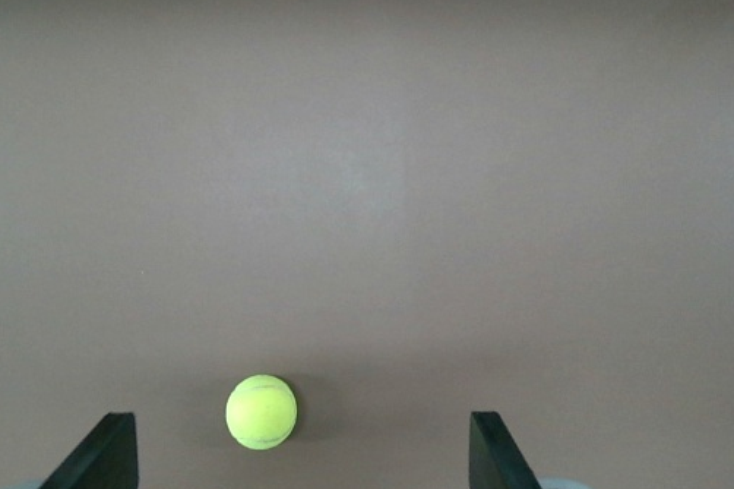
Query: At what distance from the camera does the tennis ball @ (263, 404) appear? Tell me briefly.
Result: Maybe 0.508 metres.
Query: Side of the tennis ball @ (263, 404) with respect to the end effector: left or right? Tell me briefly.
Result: My answer: left.
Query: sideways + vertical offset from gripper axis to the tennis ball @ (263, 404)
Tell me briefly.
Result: The gripper should go 0.059 metres left and 0.142 metres down.
